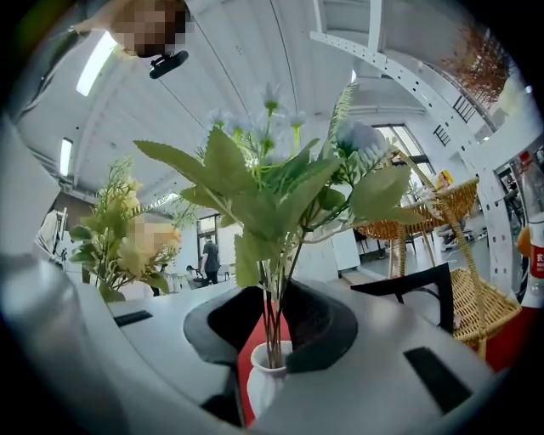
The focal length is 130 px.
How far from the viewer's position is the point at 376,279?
5.081 ft

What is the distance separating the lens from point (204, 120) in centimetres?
158.5

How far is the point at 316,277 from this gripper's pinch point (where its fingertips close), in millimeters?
2969

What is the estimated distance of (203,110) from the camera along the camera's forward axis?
4.658 feet

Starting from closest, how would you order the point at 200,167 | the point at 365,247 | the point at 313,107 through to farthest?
the point at 200,167 < the point at 313,107 < the point at 365,247

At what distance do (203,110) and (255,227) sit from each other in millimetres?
2264

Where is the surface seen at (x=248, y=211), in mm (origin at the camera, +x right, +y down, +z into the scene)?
(-16, -3, 86)

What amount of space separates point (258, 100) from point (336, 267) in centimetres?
333.7

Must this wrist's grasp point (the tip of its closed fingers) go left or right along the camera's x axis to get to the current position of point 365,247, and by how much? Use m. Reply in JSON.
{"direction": "right", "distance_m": 2.109}

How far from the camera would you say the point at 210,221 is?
403.6cm

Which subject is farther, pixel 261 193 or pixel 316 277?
pixel 316 277

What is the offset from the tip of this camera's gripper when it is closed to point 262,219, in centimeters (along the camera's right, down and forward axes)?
(0.0, -5.0, -1.9)

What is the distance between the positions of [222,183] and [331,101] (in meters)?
2.440

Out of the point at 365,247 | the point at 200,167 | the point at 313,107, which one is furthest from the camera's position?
the point at 365,247

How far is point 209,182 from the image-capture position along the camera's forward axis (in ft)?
0.278

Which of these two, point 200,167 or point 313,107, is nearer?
point 200,167

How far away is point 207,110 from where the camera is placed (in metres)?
1.453

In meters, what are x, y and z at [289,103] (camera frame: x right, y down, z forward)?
(0.253, -1.686, 1.568)

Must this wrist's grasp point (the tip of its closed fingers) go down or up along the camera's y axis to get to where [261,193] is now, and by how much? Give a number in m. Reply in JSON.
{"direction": "up", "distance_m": 0.068}

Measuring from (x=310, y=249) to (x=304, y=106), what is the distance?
275.9 cm

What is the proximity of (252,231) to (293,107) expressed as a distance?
231.8 centimetres

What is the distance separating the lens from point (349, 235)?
248.4 centimetres

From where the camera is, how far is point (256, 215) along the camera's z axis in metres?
0.087

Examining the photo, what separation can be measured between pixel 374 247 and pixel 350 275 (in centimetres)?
97.7

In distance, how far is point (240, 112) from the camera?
1.606m

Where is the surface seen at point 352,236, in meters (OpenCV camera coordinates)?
(1.695, 0.462, 2.460)

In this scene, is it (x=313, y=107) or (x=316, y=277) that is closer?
(x=313, y=107)
